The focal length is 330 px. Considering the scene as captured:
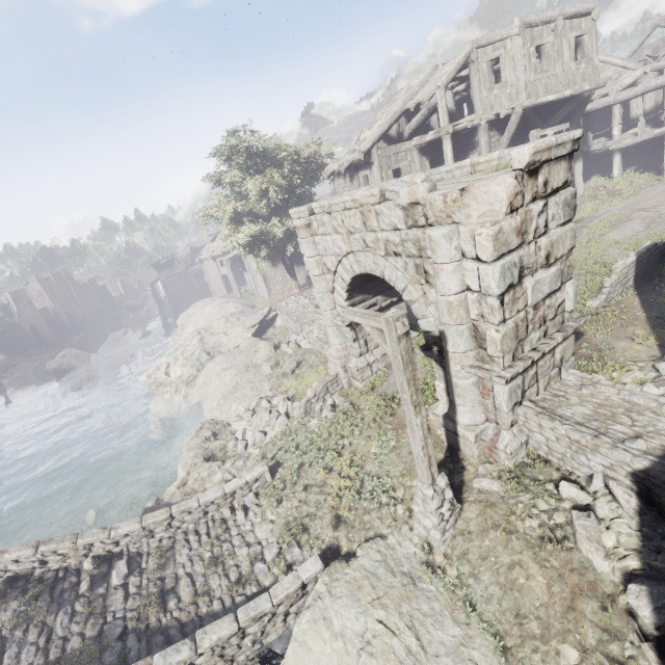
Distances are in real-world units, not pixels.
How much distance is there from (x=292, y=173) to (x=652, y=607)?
2576cm

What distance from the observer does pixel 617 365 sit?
26.8 ft

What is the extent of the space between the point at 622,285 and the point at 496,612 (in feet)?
32.2

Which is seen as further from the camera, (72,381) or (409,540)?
(72,381)

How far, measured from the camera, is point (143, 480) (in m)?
15.5

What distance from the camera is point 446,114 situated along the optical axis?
15.4 meters

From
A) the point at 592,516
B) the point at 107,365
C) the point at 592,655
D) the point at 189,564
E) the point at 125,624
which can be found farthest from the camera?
the point at 107,365

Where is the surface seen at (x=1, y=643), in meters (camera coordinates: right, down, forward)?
(-6.43, 6.05, 6.46)

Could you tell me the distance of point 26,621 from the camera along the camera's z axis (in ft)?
22.6

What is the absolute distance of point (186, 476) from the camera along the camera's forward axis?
38.1ft

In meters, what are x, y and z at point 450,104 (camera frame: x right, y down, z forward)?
(7.21, -13.94, 20.33)

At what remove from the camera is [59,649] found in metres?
6.51

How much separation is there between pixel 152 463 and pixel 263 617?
13879 mm

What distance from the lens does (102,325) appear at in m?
73.7

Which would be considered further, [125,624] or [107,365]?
[107,365]

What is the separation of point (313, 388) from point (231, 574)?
6.41 metres

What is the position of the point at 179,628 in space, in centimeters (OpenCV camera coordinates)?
(-324, 625, 704)

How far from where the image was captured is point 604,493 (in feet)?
19.1

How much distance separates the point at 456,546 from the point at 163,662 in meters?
5.72

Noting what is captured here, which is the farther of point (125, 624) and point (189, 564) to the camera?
point (189, 564)

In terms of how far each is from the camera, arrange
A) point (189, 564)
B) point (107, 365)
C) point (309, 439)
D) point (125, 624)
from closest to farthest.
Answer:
1. point (125, 624)
2. point (189, 564)
3. point (309, 439)
4. point (107, 365)

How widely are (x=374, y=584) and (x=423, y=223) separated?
7207mm

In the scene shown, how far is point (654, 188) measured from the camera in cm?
1622
